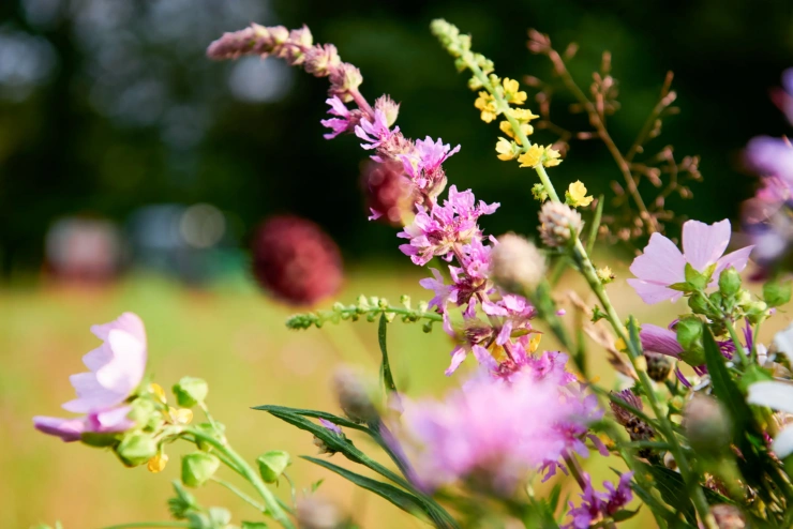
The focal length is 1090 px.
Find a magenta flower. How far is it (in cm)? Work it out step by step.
Location: (104, 382)
Edge pixels: (70, 440), (140, 320)
Span in the image = √((140 − 70)² + (440 − 320)²) = 139 px
True span ≈ 3.7 cm
Distance from the camera = focal length × true span / span in the image = 1090 × 3.7 / 139 = 29.0 cm
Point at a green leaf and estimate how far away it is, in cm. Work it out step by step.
Location: (385, 357)
Edge pixels: (380, 316), (389, 391)
Span in the image = √((389 − 380)² + (391 − 316)²) = 76 px
True span ≈ 2.3 cm
Distance from the camera = focal length × true span / span in the image = 1090 × 2.3 / 76 = 33.0 cm
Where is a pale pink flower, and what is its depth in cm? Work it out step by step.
Location: (675, 260)
Edge pixels: (629, 283), (752, 246)
Span in the image = √((752 − 629)² + (283 − 246)²) = 128 px
True span ≈ 3.8 cm
Distance from the camera = focal length × true span / span in the image = 1090 × 3.8 / 128 = 32.4 cm
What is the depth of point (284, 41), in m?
0.38
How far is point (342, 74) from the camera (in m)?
0.36
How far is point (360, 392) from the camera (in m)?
0.26
